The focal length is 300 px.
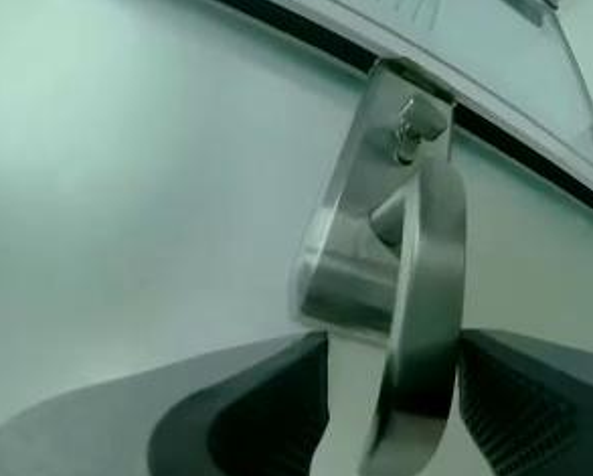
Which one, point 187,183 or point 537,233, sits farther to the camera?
point 537,233

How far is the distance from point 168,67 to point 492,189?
246 mm

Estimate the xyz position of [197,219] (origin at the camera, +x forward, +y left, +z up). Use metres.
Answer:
(0.149, 0.047, 0.008)

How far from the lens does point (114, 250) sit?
13.7 cm

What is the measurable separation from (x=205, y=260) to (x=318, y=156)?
85 mm

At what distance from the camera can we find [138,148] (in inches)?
6.04

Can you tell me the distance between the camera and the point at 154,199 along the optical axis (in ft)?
0.485

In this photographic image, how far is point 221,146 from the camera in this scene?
16.4 cm

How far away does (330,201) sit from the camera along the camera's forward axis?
0.147 m

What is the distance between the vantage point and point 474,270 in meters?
0.175

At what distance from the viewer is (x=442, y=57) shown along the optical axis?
19.4 centimetres

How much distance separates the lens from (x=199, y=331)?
135 millimetres

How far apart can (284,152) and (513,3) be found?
572 mm

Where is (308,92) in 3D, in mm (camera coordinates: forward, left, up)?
(190, -5, 96)

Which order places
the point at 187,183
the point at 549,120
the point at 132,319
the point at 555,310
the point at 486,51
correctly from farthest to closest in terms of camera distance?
the point at 486,51 > the point at 549,120 > the point at 555,310 > the point at 187,183 > the point at 132,319

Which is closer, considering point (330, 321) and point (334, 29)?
point (330, 321)

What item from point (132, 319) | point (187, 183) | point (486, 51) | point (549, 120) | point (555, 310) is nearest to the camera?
point (132, 319)

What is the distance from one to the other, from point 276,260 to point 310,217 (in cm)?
2.9

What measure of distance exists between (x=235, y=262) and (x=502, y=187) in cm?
20.9

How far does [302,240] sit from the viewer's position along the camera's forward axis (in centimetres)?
15.7

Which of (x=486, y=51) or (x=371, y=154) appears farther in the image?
(x=486, y=51)

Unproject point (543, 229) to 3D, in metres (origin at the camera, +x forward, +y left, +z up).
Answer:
(0.203, -0.205, 0.000)

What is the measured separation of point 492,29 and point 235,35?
343 mm
